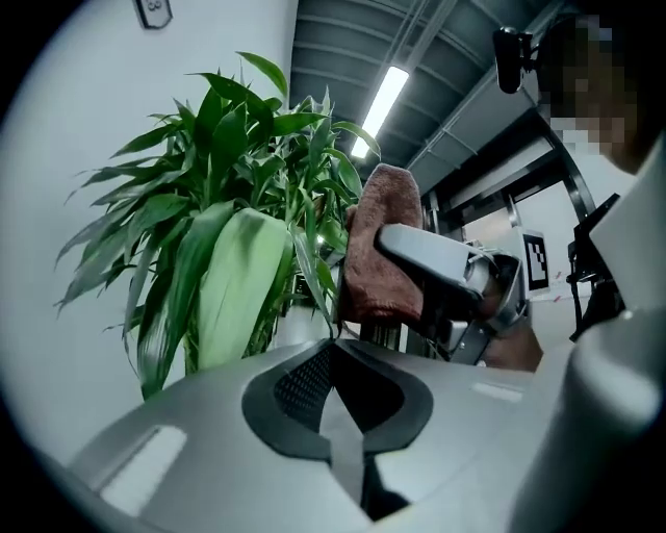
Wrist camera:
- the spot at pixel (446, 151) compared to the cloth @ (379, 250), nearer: The cloth @ (379, 250).
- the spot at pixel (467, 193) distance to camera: 179 centimeters.
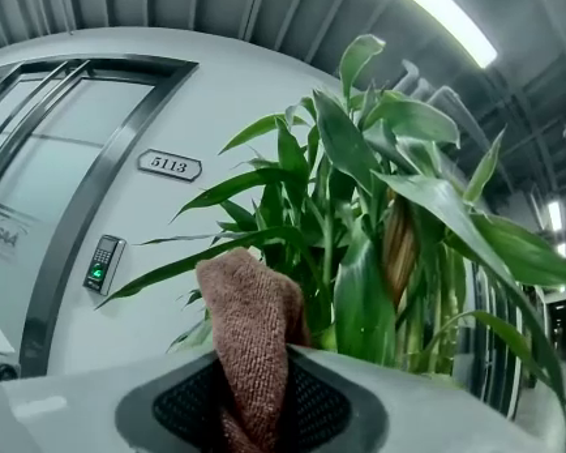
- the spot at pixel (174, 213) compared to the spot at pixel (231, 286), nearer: The spot at pixel (231, 286).
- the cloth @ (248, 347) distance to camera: 7 centimeters.
